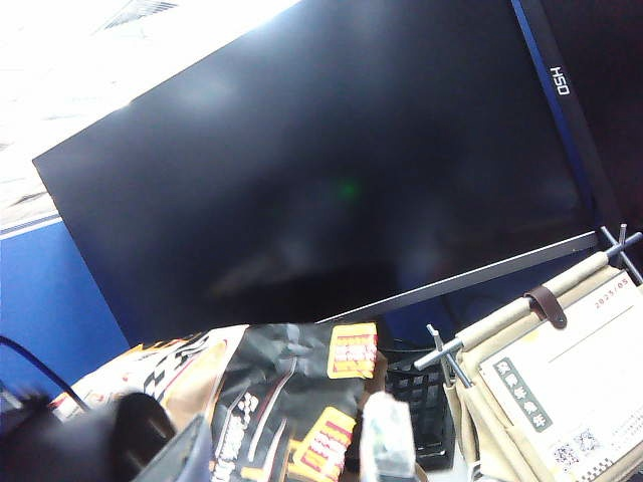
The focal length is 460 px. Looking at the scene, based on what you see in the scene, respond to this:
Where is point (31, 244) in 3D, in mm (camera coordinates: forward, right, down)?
(832, -536, 9)

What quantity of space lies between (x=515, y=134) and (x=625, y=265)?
161mm

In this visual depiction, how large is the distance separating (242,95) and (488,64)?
0.893 ft

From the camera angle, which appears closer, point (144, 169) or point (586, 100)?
point (586, 100)

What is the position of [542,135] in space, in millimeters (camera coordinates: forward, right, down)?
(460, 215, -105)

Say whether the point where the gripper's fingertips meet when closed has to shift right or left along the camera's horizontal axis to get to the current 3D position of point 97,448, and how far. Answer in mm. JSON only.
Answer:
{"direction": "left", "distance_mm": 61}

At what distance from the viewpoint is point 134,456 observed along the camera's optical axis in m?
0.154

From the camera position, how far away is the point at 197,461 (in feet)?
0.299

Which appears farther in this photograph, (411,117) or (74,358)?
(74,358)

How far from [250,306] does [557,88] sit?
433 mm

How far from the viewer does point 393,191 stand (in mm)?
523

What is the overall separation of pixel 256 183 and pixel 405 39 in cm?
23.5

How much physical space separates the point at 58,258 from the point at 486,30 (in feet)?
2.695

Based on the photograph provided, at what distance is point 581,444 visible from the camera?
352 mm

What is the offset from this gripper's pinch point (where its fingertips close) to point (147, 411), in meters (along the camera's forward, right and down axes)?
(0.083, -0.061, 0.030)

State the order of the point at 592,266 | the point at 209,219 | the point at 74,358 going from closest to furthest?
the point at 592,266, the point at 209,219, the point at 74,358

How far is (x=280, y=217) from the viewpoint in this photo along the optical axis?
1.866ft

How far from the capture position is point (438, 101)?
48.0 centimetres

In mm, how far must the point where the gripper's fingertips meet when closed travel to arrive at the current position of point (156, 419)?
109

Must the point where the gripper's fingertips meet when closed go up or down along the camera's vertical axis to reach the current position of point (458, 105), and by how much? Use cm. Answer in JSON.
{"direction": "up", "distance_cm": 17.6}

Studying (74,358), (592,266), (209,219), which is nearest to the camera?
(592,266)

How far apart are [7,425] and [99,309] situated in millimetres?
847

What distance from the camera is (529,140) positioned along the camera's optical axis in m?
0.465

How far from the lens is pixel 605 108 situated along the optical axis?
1.390 ft

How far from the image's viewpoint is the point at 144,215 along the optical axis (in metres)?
0.621

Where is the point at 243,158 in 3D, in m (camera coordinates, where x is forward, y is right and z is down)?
(0.559, -0.102, -0.100)
